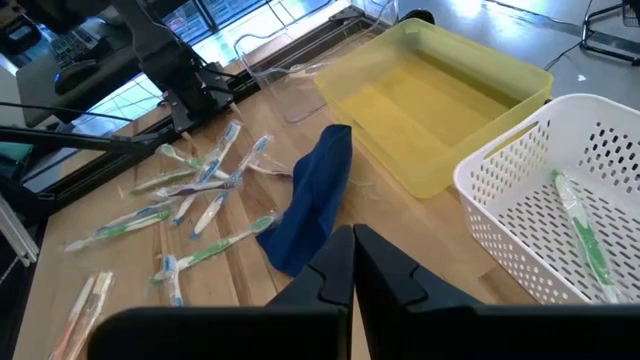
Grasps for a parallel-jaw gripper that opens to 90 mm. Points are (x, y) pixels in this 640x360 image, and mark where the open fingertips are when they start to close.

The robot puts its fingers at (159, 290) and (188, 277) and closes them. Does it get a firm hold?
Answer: Yes

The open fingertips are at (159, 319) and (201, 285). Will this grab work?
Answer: Yes

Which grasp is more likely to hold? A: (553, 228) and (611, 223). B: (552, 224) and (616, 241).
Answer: A

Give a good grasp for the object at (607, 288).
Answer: [[557, 230], [608, 226]]

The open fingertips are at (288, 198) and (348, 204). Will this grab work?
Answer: Yes

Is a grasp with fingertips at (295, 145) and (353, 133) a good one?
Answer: No

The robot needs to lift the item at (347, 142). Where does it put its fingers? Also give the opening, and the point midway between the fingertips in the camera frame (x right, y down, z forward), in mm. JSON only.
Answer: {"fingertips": [[286, 197], [351, 199]], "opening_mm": 90, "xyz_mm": [-11, 24, 405]}

